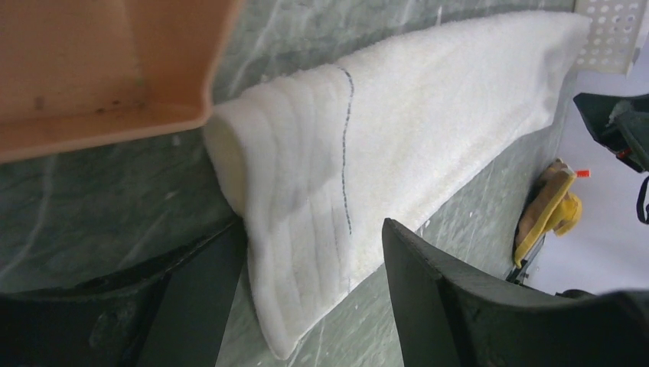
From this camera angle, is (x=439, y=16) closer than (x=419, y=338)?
No

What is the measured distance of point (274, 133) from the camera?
128 millimetres

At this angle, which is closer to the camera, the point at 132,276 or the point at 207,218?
the point at 132,276

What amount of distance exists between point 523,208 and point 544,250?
36.7 centimetres

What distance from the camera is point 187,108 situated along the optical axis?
0.09 metres

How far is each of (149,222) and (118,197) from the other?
0.01 metres

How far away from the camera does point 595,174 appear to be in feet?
2.37

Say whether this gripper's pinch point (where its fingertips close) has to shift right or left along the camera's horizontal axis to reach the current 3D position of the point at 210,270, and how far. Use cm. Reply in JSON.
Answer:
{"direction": "left", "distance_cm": 3.3}

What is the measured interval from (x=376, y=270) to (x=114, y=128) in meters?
0.21

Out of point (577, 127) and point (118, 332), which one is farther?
point (577, 127)

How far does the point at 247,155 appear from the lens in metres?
0.12

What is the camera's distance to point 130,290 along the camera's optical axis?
70mm

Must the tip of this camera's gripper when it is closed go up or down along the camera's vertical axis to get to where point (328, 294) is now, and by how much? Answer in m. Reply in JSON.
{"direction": "down", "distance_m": 0.048}

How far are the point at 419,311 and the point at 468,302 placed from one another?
0.111ft

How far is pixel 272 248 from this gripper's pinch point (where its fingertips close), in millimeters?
22

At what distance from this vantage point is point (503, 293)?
6.9 cm

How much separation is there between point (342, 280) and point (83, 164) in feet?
0.49

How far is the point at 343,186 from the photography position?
0.18m

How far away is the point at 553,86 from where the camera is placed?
1.574 ft

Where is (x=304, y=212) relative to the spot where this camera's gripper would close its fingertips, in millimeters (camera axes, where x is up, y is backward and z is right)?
(4, -16, -4)

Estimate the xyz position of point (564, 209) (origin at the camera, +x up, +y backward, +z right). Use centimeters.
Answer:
(-5.1, -68.0, 50.1)

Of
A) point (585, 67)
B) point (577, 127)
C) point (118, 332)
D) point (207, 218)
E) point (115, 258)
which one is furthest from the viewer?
point (577, 127)

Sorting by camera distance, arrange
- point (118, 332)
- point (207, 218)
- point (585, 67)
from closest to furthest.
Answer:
1. point (118, 332)
2. point (207, 218)
3. point (585, 67)

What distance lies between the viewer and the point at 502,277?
1.953ft

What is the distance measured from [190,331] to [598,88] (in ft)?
2.88

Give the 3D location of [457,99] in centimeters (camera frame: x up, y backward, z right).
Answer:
(6.9, -26.1, 10.6)

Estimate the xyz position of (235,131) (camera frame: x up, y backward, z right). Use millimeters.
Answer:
(19, -116, -31)
